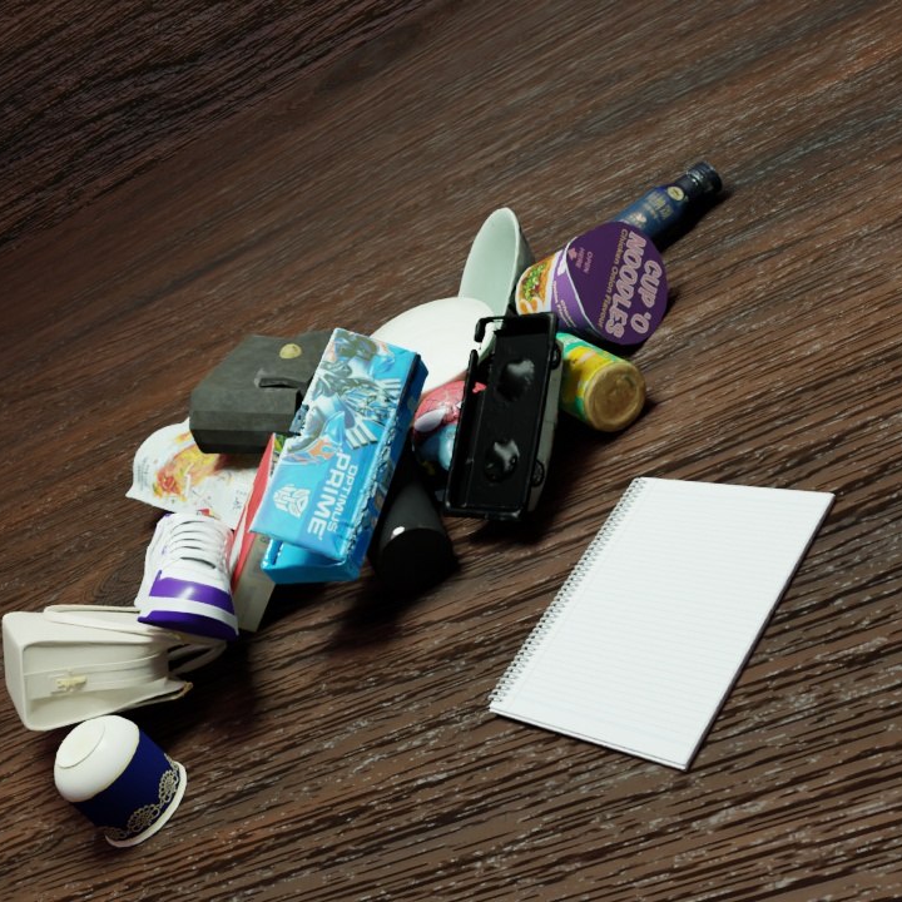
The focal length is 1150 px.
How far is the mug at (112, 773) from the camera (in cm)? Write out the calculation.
Edge pixels: (71, 730), (165, 823)
Physical size across the line of sight ~ 11.4 cm
Size in pixels = sqrt((165 - 71)**2 + (823 - 730)**2) = 132 px
Depth = focal length * physical size / size in pixels = 1150 * 11.4 / 132 = 99.3 cm
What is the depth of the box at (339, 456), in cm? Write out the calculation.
Edge pixels: (378, 340), (291, 583)
Physical size across the line of sight ~ 23.0 cm
Size in pixels = sqrt((378 - 291)**2 + (583 - 340)**2) = 258 px
Depth = focal length * physical size / size in pixels = 1150 * 23.0 / 258 = 102.5 cm
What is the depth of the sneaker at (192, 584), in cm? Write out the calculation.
Edge pixels: (189, 513), (189, 634)
Physical size across the line of sight ~ 11.1 cm
Size in pixels = 634 - 513 = 121 px
Depth = focal length * physical size / size in pixels = 1150 * 11.1 / 121 = 105.5 cm
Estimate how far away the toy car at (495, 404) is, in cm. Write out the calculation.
Edge pixels: (525, 314), (489, 520)
Physical size across the line of sight ~ 19.0 cm
Size in pixels = sqrt((525 - 489)**2 + (520 - 314)**2) = 209 px
Depth = focal length * physical size / size in pixels = 1150 * 19.0 / 209 = 104.5 cm
